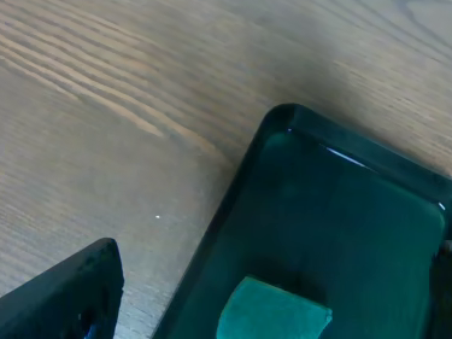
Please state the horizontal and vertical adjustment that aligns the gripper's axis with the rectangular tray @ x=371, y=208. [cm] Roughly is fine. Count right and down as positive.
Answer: +8, +13
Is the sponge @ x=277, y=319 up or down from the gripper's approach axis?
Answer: down
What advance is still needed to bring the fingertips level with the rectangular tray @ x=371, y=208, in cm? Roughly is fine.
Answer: 19
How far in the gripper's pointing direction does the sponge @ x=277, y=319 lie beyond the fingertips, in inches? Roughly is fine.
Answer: 4
